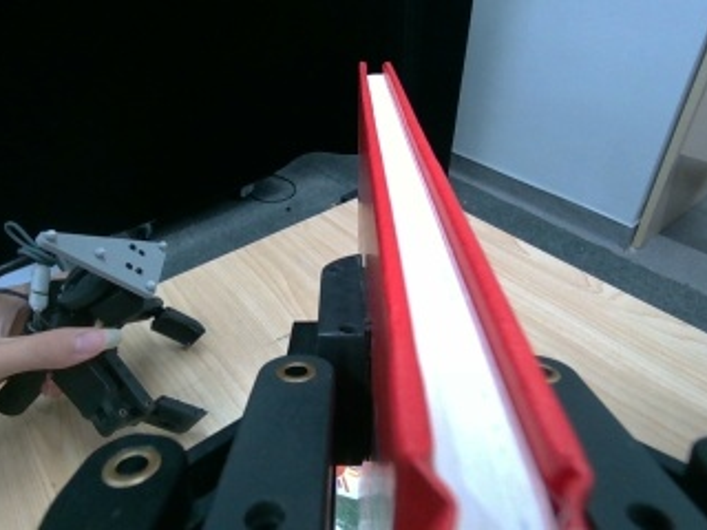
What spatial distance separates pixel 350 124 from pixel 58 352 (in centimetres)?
161.7

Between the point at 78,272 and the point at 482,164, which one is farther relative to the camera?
the point at 482,164

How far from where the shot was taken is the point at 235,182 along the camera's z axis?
1660mm

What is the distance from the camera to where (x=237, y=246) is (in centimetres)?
160.5

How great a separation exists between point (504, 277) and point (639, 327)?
125 mm

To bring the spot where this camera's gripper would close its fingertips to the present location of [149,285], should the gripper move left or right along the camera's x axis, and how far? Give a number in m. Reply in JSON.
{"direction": "left", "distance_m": 0.145}

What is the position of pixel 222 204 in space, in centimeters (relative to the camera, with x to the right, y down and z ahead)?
(-49.9, -23.1, 181.6)

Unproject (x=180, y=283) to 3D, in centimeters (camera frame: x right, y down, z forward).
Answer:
(-17.8, 1.9, 49.0)

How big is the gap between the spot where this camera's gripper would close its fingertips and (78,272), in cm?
26.3

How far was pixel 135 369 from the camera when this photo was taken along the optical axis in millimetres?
402

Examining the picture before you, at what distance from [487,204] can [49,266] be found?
1.621m

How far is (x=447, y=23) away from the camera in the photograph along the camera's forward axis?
1365mm

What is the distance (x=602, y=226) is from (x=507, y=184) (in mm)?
366

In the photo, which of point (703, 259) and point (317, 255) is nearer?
point (317, 255)

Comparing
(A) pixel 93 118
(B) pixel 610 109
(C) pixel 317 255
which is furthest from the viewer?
(B) pixel 610 109

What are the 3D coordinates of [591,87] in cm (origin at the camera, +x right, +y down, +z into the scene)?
(69.1, -51.8, 139.5)

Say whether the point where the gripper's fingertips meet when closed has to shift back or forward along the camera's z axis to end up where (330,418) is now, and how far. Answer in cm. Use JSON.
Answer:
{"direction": "back", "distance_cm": 5.1}

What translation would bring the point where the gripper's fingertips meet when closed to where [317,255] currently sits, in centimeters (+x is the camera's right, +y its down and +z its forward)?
(-4.7, -1.7, 41.0)

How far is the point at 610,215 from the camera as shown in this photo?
1.525 m

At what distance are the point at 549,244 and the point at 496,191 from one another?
0.362 metres

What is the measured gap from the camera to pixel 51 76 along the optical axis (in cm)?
110.7

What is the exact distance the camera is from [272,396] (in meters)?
0.066

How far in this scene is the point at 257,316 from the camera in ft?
1.473

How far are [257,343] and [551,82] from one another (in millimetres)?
1414

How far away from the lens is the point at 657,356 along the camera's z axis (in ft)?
1.307

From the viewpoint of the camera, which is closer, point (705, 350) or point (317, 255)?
point (705, 350)

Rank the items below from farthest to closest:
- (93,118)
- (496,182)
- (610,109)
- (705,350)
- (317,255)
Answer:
1. (496,182)
2. (610,109)
3. (93,118)
4. (317,255)
5. (705,350)
